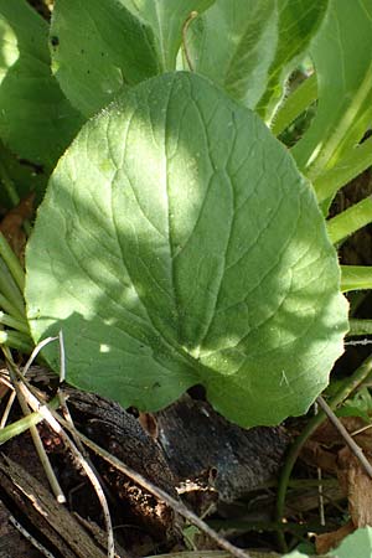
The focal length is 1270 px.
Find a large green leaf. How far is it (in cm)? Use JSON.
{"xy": [187, 258], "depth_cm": 39.6}
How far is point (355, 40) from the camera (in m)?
0.438
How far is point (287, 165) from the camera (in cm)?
37.8
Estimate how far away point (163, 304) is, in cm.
40.8
